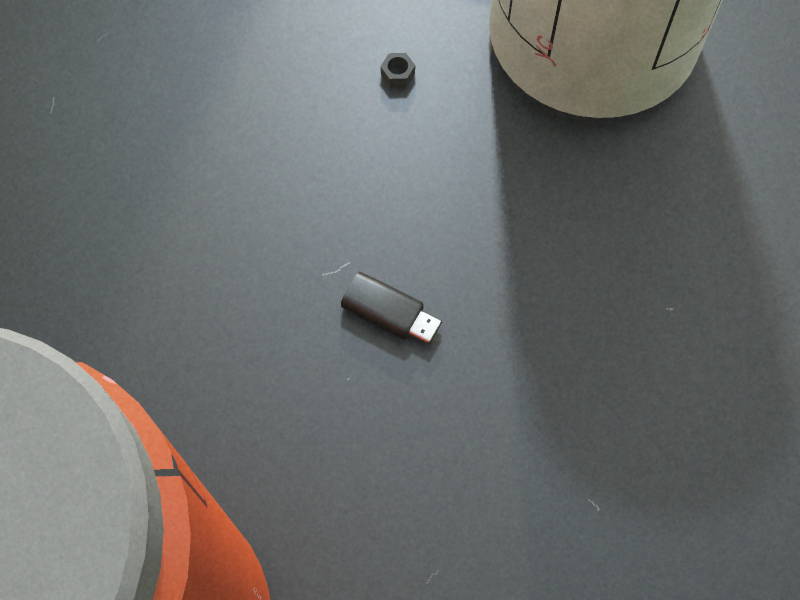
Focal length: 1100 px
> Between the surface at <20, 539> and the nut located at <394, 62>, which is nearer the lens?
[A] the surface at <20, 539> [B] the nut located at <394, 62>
[A]
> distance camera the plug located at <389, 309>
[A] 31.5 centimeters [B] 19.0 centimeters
[A]
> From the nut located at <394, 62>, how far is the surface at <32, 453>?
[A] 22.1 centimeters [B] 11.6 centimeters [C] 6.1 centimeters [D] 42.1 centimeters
[A]
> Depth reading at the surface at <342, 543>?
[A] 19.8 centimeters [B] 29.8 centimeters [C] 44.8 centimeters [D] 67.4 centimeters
[B]
